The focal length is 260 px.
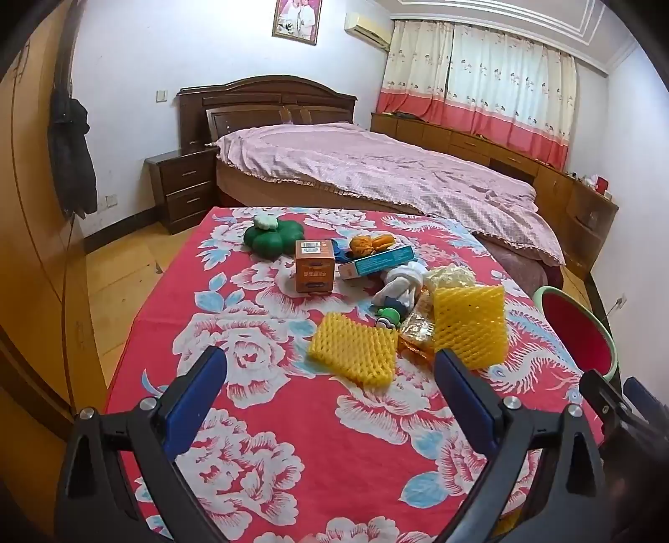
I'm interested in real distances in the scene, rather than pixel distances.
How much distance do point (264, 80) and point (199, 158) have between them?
0.993m

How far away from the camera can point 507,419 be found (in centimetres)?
5.6

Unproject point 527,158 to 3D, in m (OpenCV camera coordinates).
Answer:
(2.214, -1.326, 2.039)

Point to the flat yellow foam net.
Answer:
(353,353)

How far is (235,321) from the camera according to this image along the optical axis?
0.865ft

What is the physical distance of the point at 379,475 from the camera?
14.9 centimetres

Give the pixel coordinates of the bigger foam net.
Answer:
[470,323]

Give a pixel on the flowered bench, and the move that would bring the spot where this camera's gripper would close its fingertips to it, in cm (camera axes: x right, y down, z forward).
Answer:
(292,459), offset (-2.9, 10.2, 2.5)

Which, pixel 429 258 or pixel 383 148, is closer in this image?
pixel 429 258

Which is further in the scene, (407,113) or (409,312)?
(407,113)

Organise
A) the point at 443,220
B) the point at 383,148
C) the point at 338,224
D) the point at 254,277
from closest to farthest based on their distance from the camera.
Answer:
the point at 254,277 < the point at 338,224 < the point at 443,220 < the point at 383,148

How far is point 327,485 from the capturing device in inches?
5.56

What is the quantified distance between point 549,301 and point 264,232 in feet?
1.862

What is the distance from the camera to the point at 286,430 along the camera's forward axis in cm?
17.6

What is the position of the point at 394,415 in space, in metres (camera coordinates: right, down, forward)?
(0.053, 0.119, 0.192)

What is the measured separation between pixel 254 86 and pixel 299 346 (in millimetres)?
2227

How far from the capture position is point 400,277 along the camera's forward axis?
0.957ft

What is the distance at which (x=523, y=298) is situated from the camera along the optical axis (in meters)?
0.335

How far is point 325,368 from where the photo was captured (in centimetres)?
22.8

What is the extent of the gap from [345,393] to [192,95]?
2.055m
